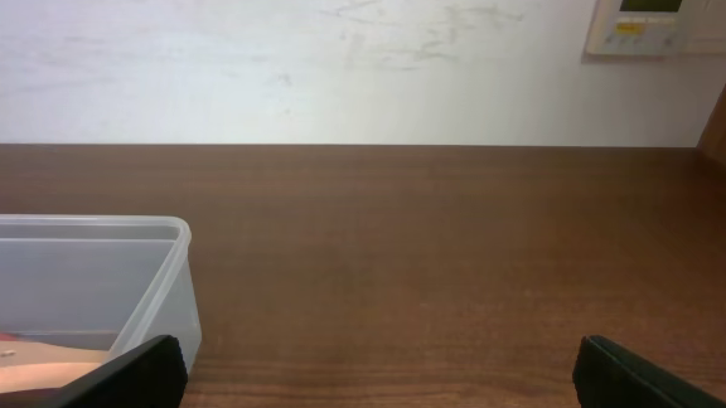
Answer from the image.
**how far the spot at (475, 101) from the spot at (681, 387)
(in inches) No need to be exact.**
Somewhere around 23 inches.

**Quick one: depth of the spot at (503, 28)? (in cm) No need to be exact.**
The depth is 54 centimetres.

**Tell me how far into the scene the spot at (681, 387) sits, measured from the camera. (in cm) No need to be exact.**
6 centimetres or so.

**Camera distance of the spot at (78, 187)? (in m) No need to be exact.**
It's roughly 0.51 metres from the lens.

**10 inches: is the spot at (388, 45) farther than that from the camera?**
Yes

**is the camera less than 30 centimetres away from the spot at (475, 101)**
No

